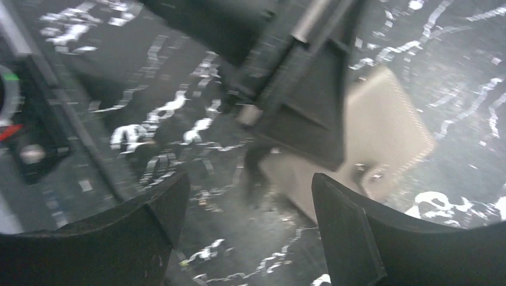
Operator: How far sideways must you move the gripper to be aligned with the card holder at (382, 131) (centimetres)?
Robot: right 8.9 centimetres
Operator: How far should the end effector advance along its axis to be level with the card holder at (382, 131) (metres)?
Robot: 0.036 metres
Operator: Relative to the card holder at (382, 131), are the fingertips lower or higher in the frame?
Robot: lower
